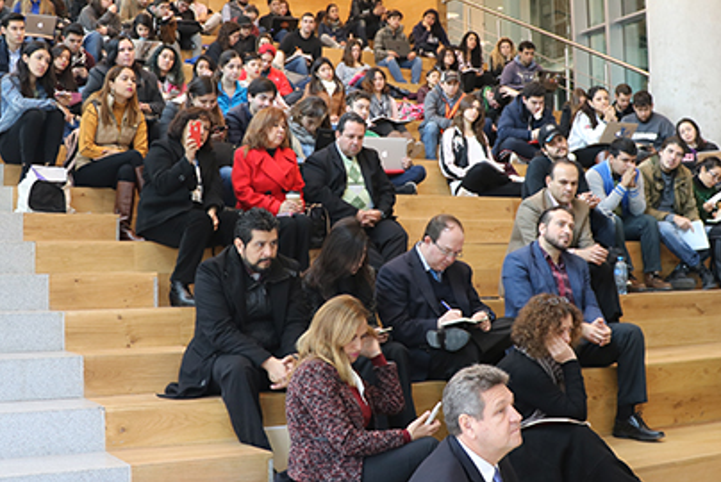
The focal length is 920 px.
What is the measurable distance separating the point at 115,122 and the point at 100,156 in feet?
0.79

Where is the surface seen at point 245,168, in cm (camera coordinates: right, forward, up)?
(-62, 495, 39)

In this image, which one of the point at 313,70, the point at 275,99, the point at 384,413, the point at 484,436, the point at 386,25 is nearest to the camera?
the point at 484,436

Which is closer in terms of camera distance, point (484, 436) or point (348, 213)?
point (484, 436)

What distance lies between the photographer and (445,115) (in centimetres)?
815

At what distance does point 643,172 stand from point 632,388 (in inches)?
91.0

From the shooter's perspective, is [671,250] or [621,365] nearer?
[621,365]

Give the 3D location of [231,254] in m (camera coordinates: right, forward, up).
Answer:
(-0.55, 3.95, -0.06)

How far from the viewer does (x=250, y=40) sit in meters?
9.39

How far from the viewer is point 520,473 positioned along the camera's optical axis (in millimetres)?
3434

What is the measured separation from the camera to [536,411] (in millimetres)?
3679

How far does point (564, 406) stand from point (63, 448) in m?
1.97

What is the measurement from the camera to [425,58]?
466 inches

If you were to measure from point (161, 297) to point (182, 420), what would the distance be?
3.94ft

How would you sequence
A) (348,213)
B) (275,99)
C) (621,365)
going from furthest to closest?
1. (275,99)
2. (348,213)
3. (621,365)

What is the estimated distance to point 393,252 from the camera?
4997 millimetres

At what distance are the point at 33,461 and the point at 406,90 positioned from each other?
768cm

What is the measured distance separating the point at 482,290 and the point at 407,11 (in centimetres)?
941

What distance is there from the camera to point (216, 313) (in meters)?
3.80

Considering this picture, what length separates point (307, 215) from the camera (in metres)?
4.95

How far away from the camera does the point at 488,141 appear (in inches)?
288

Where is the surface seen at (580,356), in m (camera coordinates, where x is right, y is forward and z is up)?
(1.05, 4.34, -0.55)

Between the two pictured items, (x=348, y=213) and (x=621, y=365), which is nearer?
(x=621, y=365)
